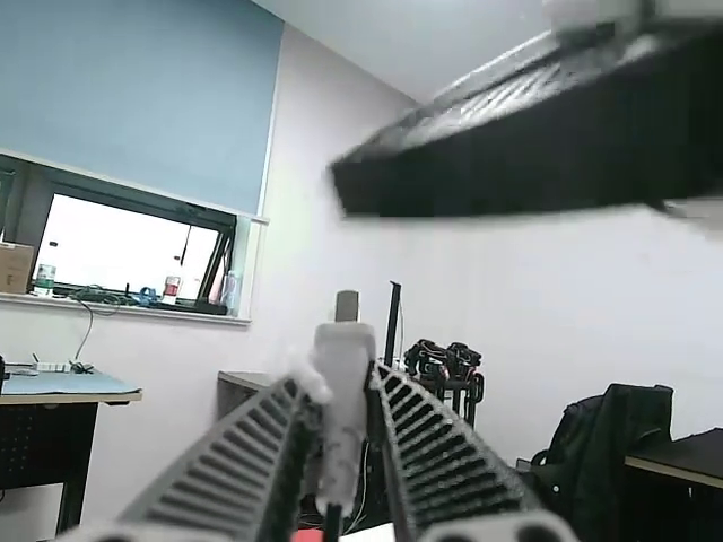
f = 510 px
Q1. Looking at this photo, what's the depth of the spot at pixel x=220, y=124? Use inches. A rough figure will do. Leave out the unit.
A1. 74

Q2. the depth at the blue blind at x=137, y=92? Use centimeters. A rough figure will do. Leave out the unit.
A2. 167

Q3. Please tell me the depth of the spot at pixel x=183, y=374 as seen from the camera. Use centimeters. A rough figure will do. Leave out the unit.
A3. 181

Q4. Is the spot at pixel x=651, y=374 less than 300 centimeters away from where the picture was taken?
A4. yes

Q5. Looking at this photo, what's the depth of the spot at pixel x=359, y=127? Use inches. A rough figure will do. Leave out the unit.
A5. 93

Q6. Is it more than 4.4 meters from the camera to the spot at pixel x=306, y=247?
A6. no

